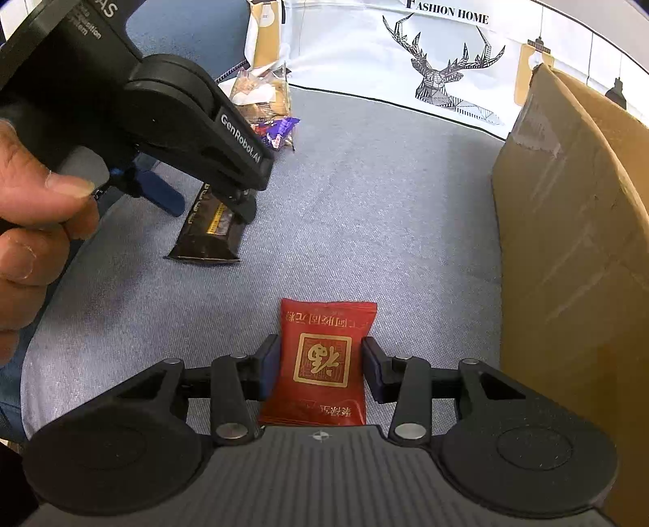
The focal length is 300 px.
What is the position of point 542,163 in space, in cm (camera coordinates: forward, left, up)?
(14.2, -13.4, 6.8)

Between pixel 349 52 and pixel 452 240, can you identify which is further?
pixel 349 52

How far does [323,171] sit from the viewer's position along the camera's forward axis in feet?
0.75

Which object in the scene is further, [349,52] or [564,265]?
[349,52]

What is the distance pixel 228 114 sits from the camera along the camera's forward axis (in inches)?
4.57

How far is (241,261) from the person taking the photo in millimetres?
187

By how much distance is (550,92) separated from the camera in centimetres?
12.8

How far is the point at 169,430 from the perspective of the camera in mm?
52

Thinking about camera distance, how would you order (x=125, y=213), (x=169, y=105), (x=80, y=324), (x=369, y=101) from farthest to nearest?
(x=369, y=101)
(x=125, y=213)
(x=80, y=324)
(x=169, y=105)

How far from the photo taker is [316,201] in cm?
21.3

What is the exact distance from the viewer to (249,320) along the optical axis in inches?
6.60

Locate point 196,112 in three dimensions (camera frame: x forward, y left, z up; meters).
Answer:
(0.098, 0.050, 0.063)

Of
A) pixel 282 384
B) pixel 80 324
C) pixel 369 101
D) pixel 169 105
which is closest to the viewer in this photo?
pixel 169 105

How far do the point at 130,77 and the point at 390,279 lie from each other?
17.5cm

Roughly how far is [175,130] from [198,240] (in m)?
0.09

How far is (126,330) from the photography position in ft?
0.52

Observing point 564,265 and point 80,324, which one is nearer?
point 564,265

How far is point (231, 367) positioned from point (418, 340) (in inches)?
4.50

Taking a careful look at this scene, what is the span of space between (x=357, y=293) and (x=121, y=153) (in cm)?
15.5

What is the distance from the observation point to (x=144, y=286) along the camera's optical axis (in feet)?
0.57

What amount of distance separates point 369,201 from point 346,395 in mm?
145

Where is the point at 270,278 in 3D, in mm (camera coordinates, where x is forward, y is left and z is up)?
(181, 34, -3)

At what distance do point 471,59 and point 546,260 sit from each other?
35.7 centimetres
